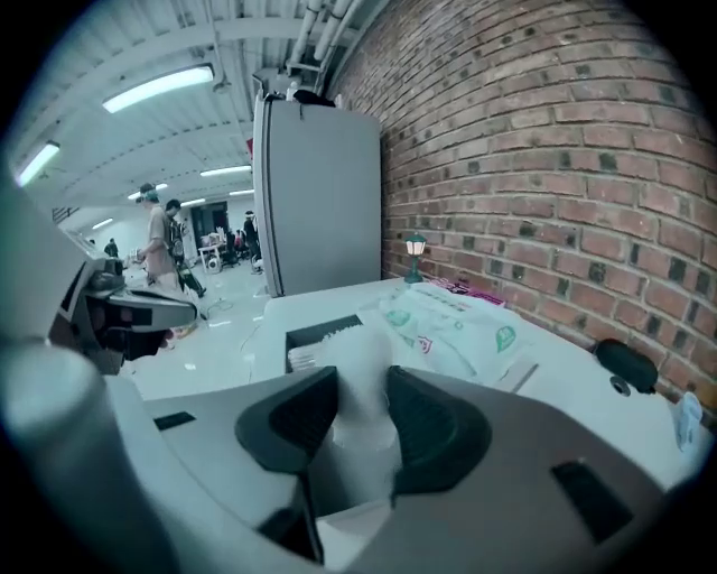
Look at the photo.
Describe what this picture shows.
A gripper holds a whitish object over a white table beside a brick wall, with a tall grey cabinet-like unit and people in a large bright room behind.
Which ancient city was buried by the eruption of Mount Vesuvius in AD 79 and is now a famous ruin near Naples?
Pompeii
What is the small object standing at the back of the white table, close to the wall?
A small lantern-style lamp
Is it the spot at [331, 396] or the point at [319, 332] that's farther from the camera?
The point at [319, 332].
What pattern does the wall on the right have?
Reddish bricks with scattered dark patches
